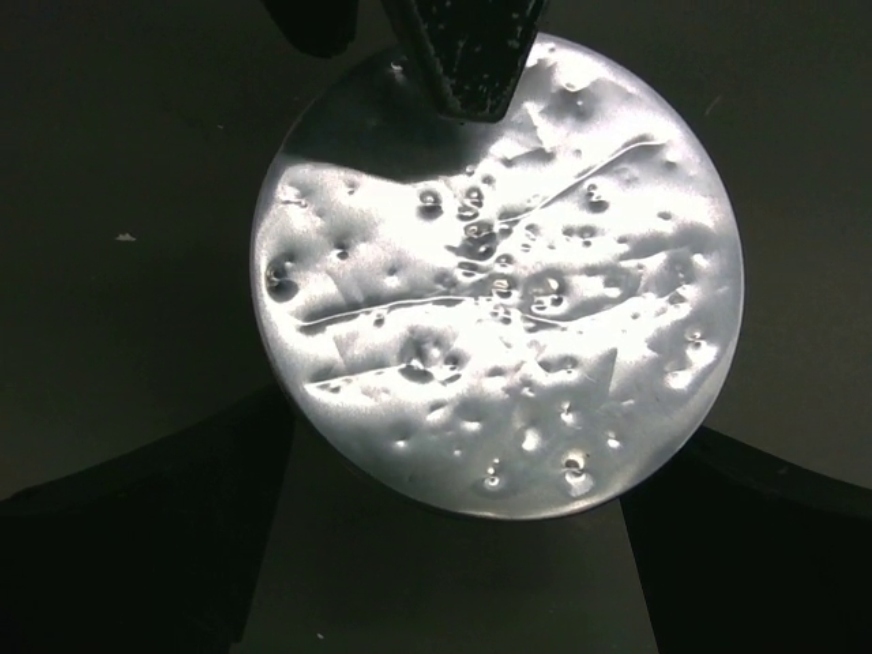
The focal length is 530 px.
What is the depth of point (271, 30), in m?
0.199
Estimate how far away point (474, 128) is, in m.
0.089
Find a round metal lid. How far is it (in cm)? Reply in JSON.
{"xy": [497, 307], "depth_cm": 8.4}
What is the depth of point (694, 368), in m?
0.085
